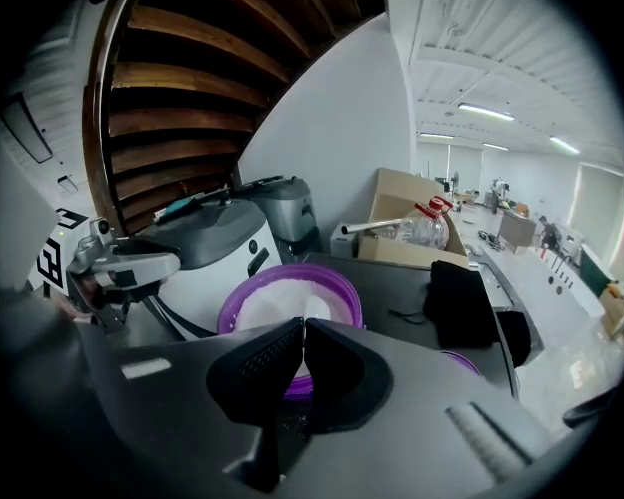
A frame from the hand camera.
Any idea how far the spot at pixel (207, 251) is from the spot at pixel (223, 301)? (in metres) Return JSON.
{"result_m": 0.164}
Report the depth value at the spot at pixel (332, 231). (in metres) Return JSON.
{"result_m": 1.546}
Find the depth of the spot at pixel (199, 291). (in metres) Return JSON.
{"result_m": 0.361}
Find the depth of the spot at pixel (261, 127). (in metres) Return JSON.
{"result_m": 1.153}
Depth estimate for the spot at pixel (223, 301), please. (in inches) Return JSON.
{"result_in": 16.2}
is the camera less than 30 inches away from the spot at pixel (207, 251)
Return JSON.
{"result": true}
